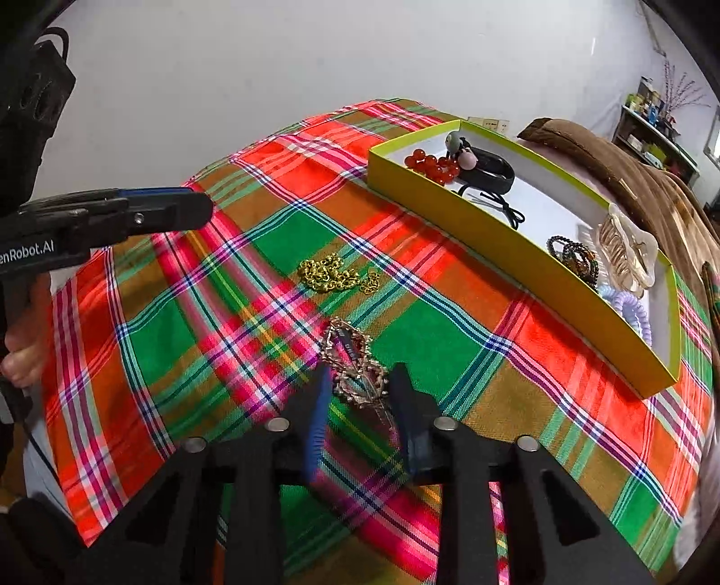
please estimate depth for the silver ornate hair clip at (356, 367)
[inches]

5.0 in

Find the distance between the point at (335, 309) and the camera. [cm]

14.8 cm

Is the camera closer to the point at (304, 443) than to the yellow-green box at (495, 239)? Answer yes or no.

Yes

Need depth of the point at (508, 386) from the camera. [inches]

4.7 in

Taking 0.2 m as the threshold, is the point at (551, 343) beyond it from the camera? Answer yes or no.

No

